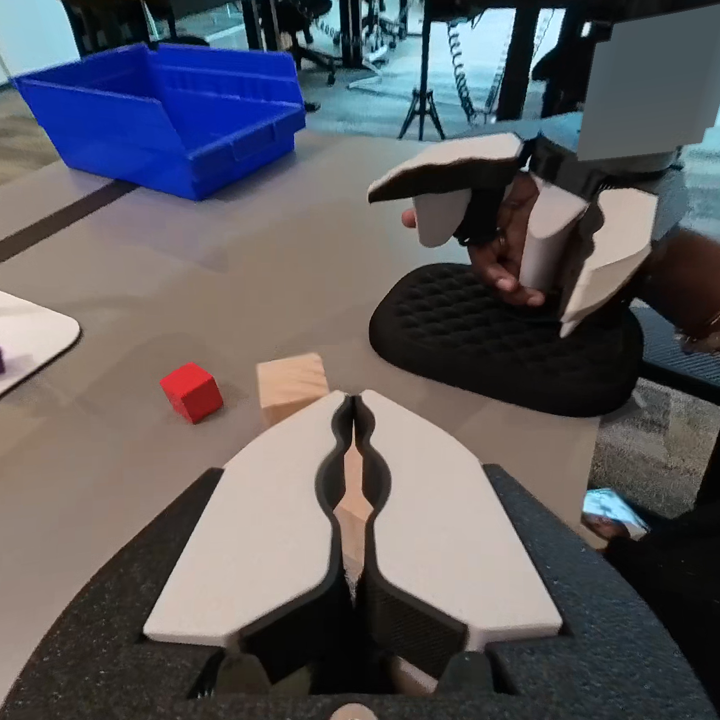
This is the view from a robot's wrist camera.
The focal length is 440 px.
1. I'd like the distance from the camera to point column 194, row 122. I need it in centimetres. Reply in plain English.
Somewhere near 74.0 cm.
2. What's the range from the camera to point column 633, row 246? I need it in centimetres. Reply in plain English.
Point column 633, row 246 sits about 19.9 cm away.
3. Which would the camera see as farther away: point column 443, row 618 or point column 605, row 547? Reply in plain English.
Farther: point column 605, row 547
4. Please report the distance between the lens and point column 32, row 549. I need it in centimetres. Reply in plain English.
Point column 32, row 549 sits about 22.2 cm away.
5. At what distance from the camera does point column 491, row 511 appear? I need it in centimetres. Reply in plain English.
Its depth is about 8.1 cm.
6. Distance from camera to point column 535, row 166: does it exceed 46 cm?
no
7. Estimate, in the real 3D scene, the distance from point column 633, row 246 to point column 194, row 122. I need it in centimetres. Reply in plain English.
approx 72.4 cm
